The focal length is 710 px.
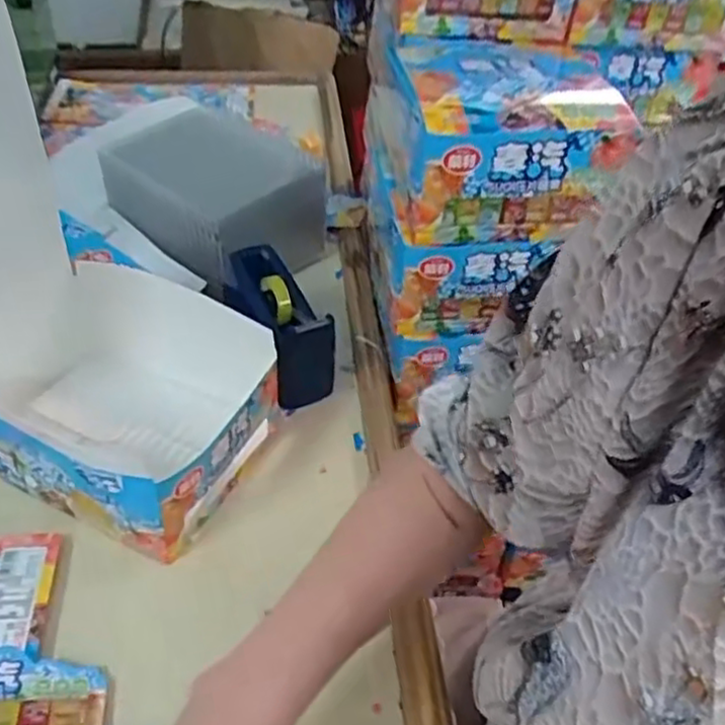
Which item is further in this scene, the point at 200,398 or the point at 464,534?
the point at 200,398

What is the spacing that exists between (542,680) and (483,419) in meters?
0.125

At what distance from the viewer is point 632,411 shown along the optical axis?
10.26 inches

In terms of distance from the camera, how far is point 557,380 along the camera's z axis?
290mm

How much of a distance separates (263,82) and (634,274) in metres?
0.985

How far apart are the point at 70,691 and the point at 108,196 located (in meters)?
0.516

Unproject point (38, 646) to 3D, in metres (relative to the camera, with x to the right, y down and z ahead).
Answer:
(-0.207, 0.181, 0.420)

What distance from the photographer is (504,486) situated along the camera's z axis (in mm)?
353

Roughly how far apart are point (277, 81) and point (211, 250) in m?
0.574

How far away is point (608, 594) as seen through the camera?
23.7 centimetres

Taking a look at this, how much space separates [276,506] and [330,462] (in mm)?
62

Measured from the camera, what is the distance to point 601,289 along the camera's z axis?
0.893 feet

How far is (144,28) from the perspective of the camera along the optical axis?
2105 mm

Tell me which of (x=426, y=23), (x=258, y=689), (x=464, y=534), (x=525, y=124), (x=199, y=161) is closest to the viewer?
(x=258, y=689)

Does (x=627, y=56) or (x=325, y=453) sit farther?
(x=627, y=56)

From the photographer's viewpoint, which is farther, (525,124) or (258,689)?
(525,124)

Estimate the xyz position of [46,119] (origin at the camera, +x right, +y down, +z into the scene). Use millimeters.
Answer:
(-457, -347, 1025)

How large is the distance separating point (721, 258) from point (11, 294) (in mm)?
493

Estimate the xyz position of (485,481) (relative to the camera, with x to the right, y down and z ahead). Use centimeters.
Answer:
(6.1, 6.0, 35.3)

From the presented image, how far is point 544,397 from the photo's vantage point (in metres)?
0.296

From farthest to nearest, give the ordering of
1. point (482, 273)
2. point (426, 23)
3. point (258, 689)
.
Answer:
point (426, 23), point (482, 273), point (258, 689)

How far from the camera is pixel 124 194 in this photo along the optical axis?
74.9 cm

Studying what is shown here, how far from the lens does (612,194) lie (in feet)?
0.985
